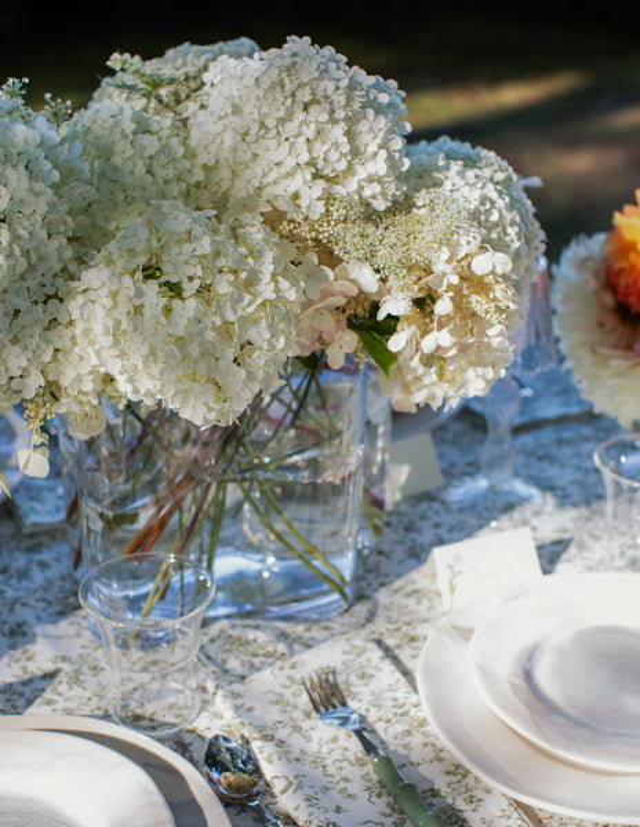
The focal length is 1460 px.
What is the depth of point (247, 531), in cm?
95.2
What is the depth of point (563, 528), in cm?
108.2
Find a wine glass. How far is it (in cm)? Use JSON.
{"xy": [511, 405], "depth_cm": 114.7}
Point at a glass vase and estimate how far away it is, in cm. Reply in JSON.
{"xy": [237, 494], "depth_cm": 93.7}
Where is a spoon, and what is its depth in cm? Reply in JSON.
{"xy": [236, 775], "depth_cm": 82.0}
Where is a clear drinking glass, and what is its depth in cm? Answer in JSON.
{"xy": [149, 636], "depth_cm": 89.9}
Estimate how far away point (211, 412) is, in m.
0.765
